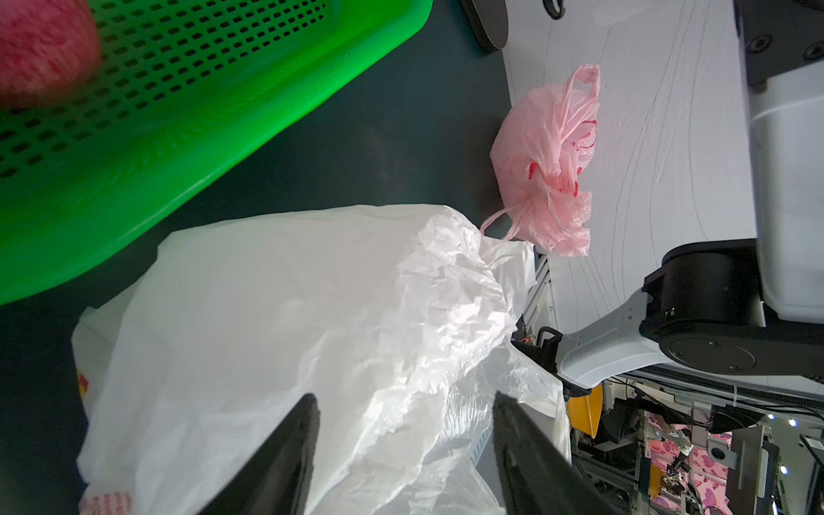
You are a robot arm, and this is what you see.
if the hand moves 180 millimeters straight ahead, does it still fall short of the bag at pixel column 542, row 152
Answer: yes
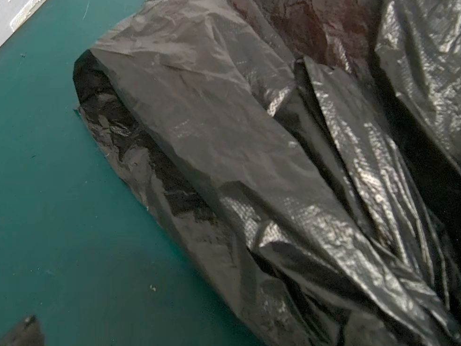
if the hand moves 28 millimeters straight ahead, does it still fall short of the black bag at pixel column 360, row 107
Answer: yes
